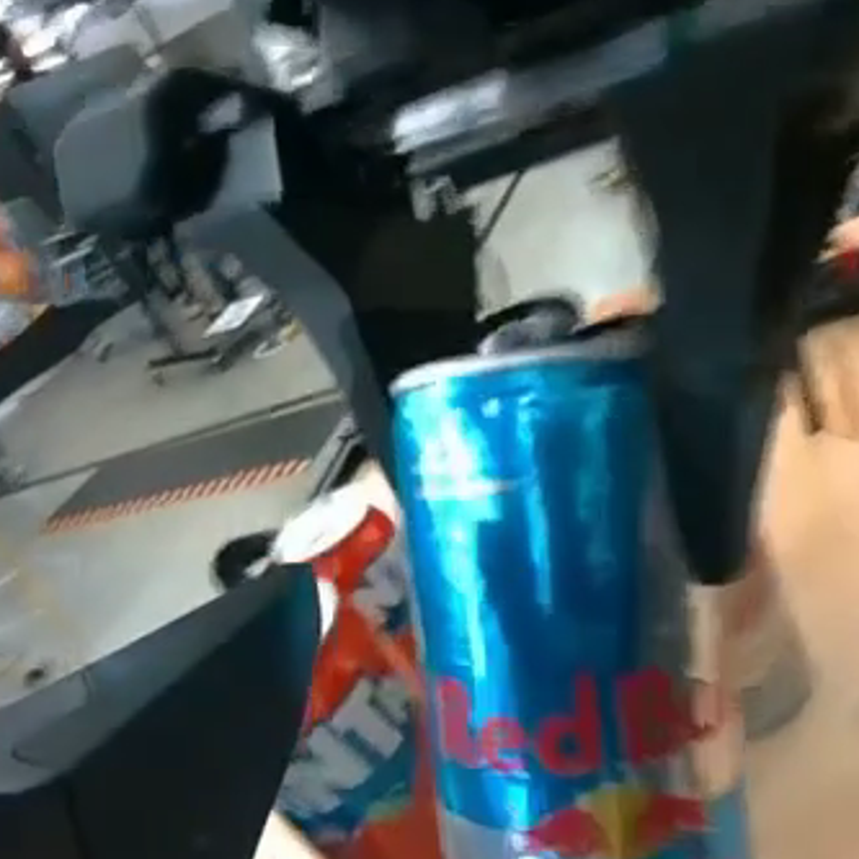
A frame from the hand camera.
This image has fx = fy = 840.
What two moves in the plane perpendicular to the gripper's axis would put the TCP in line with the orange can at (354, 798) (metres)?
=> Left 0.07 m / down 0.14 m.
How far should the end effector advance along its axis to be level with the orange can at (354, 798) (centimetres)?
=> 12 cm.
